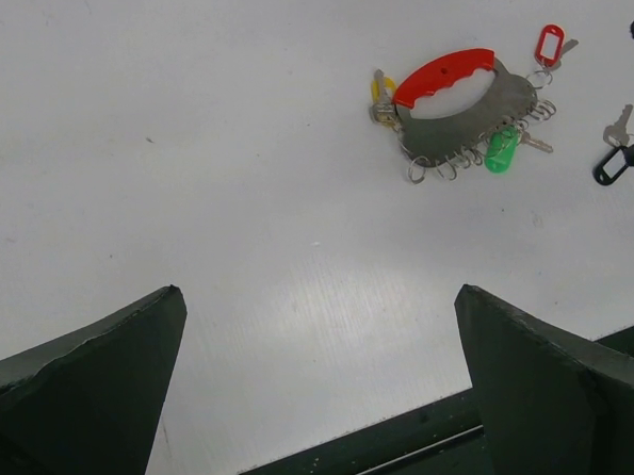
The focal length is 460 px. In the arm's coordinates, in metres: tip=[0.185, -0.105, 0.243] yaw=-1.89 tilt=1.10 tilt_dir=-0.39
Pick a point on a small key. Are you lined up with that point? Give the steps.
Small key: pixel (615, 132)
Spot straight below the gripper: (285, 324)
Offset right in the picture ≈ 0.317 m
Offset up in the picture ≈ 0.188 m
Picture right, in the arm's axes = (cos(yaw), sin(yaw)) = (cos(-1.89), sin(-1.89)) = (-0.314, -0.949)
Picture up, in the arm's axes = (-sin(yaw), cos(yaw)) = (0.949, -0.314)
Move = offset right × picture right + offset up × picture up = 0.317 × (-0.314, -0.949) + 0.188 × (0.949, -0.314) = (0.079, -0.360) m
Target = tip + move = (0.185, -0.105) + (0.079, -0.360) = (0.264, -0.465) m
Distance to move = √(0.079² + (-0.360)²) = 0.369 m
Lined up (within 0.02 m)? 0.369 ≥ 0.02, so no
